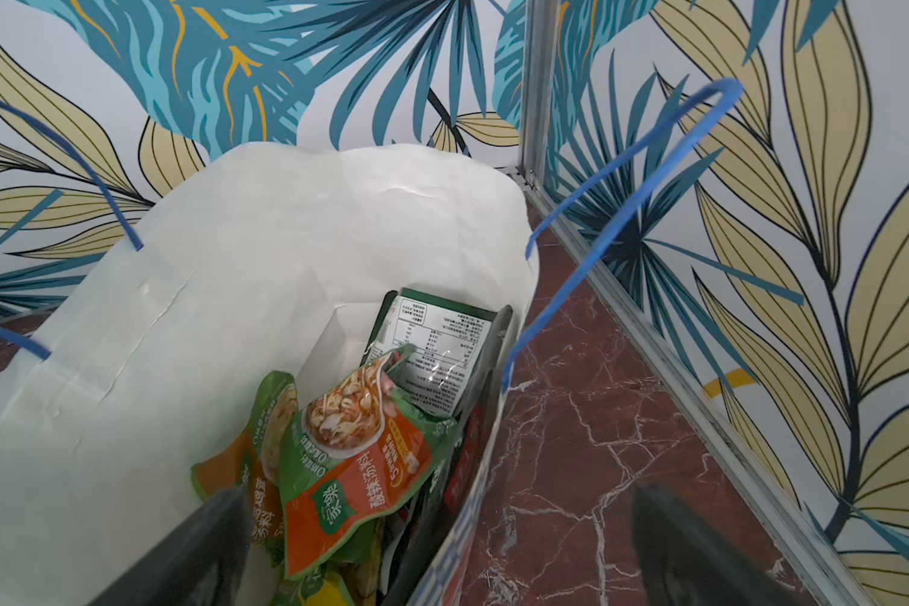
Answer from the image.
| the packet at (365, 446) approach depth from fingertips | 0.166 m |
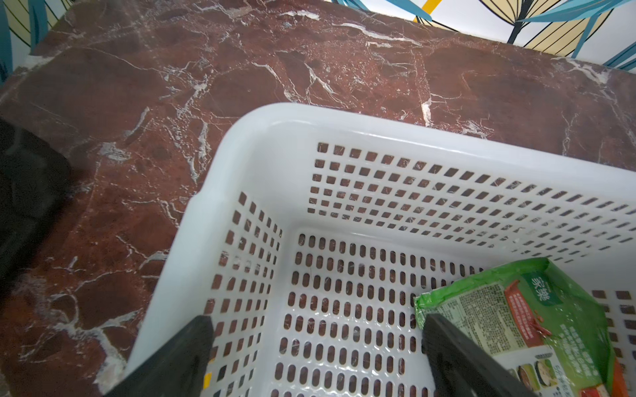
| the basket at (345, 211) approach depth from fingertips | 0.099 m |
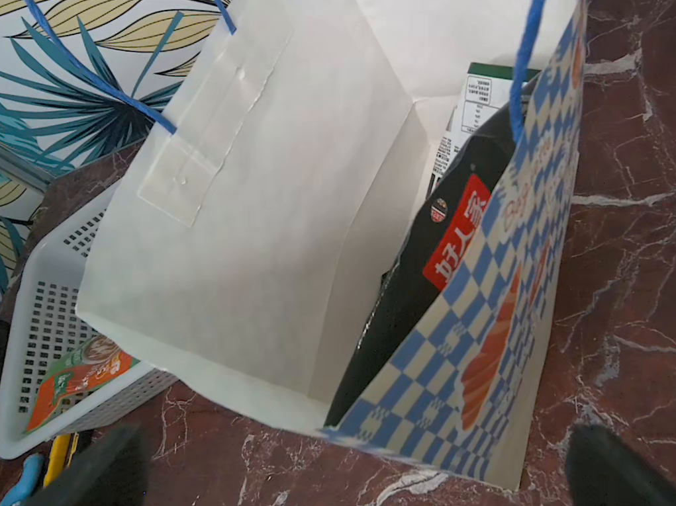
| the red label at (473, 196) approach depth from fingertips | 0.103 m |
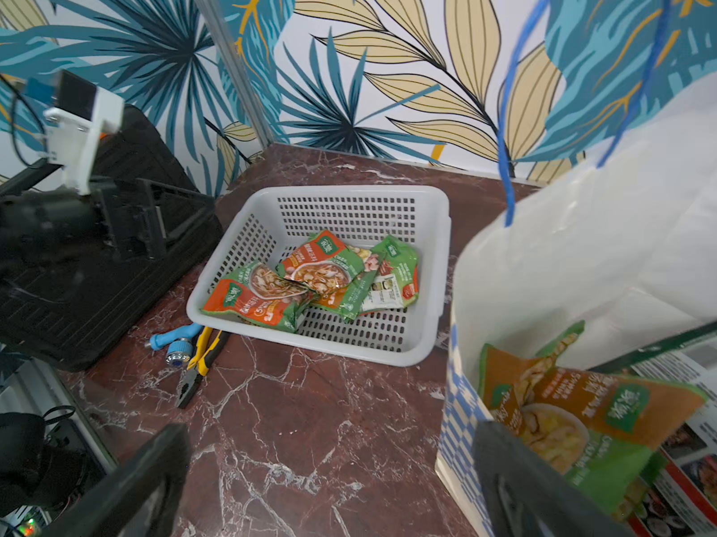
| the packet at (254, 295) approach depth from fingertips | 0.329 m |
